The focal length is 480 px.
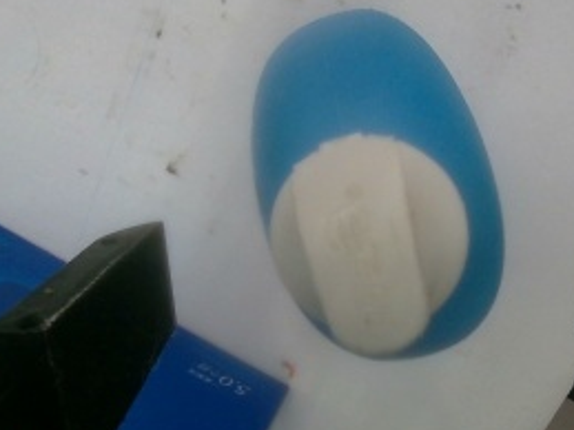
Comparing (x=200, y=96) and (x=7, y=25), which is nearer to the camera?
(x=200, y=96)

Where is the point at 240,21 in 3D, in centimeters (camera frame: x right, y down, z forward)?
(-2.5, -10.6, 26.9)

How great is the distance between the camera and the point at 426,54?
244 millimetres

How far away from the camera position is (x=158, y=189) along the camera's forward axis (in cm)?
29.2

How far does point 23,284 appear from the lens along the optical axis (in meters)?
0.266

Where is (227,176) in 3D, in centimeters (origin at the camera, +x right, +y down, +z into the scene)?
(-3.3, -2.2, 28.0)

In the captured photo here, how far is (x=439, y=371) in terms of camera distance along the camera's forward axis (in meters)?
0.263

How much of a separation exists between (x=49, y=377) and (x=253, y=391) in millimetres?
210

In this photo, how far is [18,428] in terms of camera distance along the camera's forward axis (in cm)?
7.0

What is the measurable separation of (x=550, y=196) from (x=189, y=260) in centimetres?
20.5

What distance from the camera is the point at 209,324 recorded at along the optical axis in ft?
0.964

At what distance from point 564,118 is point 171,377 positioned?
0.239m

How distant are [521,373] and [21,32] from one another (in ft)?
1.149

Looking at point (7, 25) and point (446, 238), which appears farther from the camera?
point (7, 25)

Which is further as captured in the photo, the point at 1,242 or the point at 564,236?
the point at 1,242

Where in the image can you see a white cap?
[366, 242]

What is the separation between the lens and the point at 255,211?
279mm

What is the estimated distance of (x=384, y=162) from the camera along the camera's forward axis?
0.075 metres
